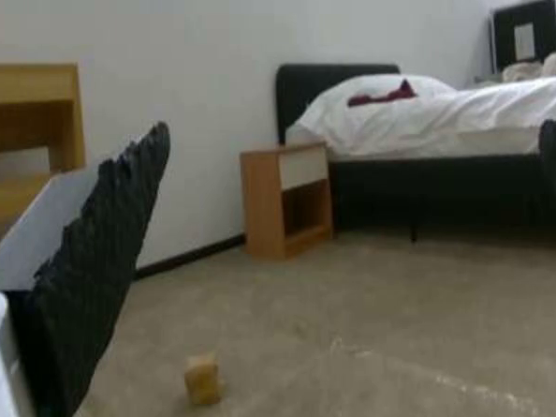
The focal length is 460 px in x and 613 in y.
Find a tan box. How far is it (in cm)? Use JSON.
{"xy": [202, 379], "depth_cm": 116.8}
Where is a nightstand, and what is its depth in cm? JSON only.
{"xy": [287, 198], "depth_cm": 248.8}
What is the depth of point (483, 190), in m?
2.126
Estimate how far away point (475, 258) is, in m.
1.983
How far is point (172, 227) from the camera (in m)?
2.459
